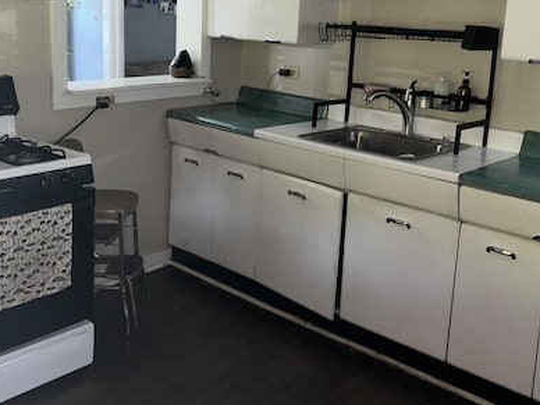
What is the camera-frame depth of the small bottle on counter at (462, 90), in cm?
306.0
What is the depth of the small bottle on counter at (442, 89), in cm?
313.5
